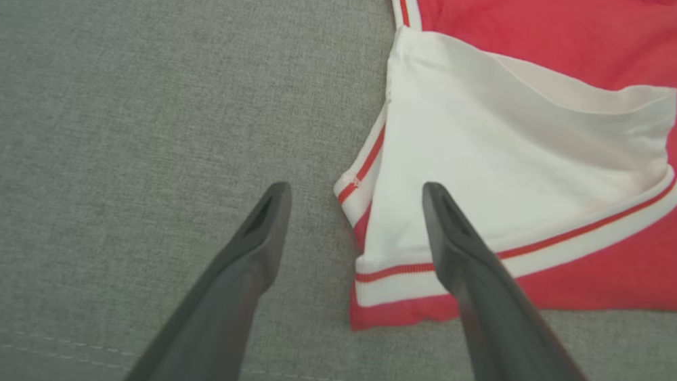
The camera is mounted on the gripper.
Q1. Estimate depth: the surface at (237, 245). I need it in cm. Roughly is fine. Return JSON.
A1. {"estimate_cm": 8}

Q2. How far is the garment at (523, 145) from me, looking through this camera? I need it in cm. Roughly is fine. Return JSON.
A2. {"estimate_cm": 15}

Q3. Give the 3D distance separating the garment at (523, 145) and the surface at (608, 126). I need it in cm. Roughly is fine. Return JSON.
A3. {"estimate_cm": 3}

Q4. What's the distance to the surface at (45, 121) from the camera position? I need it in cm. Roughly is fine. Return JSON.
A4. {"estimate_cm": 15}

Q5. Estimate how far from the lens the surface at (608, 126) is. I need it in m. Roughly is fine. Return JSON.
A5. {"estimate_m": 0.13}

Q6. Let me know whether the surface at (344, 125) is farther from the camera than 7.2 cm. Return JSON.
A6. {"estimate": true}

